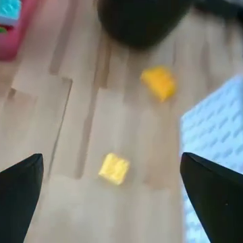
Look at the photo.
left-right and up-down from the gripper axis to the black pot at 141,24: 6.4 cm to the right; 8.5 cm up
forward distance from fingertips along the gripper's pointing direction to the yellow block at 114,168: 15.9 cm
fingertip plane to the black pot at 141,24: 28.4 cm
